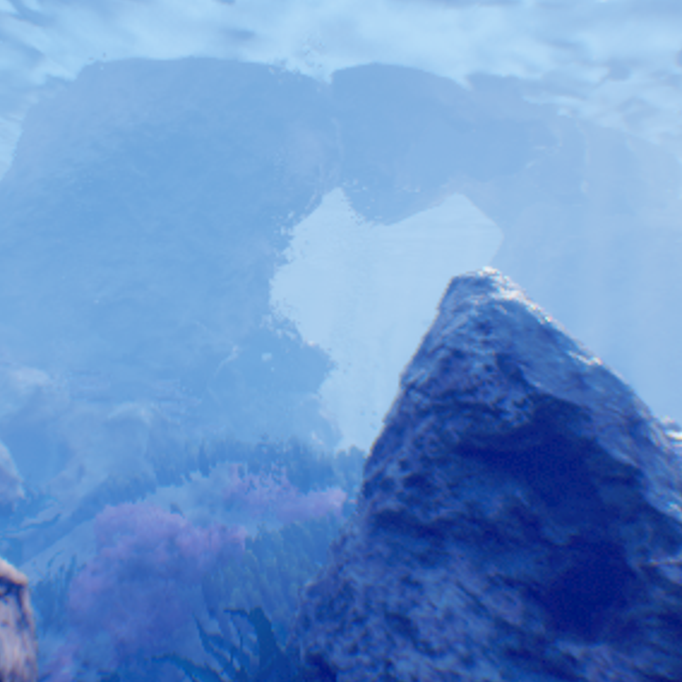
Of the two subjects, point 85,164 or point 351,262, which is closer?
point 85,164

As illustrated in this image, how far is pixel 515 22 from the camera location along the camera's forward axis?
63.5 ft

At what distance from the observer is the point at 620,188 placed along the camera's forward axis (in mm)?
27983

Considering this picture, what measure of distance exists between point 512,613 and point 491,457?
3.50 feet

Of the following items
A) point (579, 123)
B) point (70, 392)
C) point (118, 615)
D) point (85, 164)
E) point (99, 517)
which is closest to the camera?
point (118, 615)

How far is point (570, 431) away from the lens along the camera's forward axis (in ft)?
19.1

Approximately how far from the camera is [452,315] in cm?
677

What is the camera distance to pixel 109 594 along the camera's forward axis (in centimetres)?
1232

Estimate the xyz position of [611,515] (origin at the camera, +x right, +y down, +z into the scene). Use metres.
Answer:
(1.70, 1.08, 5.71)

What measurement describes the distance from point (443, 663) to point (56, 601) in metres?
9.59

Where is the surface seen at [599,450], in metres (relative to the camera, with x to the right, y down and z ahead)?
(1.65, 0.67, 5.72)

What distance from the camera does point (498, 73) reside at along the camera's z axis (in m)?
22.8

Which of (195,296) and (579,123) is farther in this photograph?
(579,123)

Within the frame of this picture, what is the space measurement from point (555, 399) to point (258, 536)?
7891mm

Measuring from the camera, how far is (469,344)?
6100 mm

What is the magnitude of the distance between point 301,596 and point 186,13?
16.2 meters

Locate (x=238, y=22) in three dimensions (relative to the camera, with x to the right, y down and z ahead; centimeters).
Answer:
(-269, -845, 1920)

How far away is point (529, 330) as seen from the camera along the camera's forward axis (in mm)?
6255

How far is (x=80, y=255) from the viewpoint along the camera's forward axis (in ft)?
69.1

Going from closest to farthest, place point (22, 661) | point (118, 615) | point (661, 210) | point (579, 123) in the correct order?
1. point (22, 661)
2. point (118, 615)
3. point (579, 123)
4. point (661, 210)

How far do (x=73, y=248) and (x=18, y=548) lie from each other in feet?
33.3

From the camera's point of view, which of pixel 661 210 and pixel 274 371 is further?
pixel 661 210

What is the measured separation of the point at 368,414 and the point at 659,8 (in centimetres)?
3295
